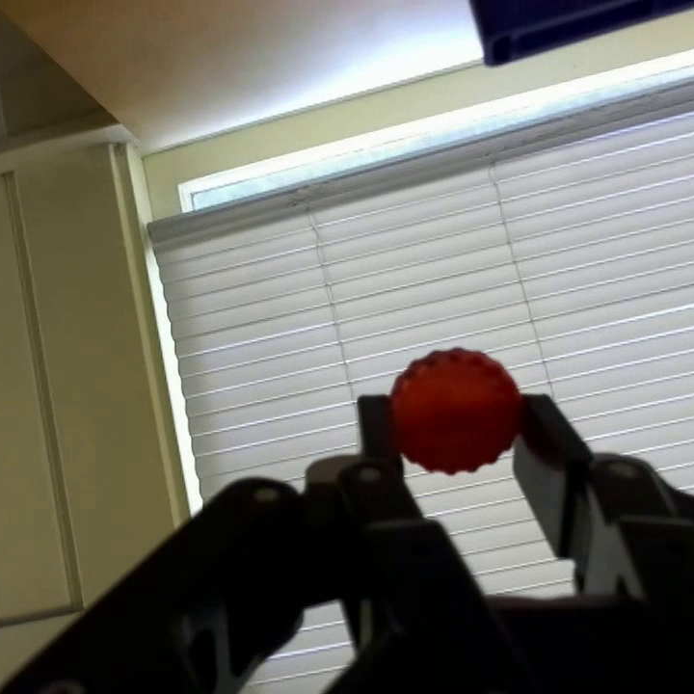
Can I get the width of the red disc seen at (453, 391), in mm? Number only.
29
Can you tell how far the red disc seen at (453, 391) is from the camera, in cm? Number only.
15.6
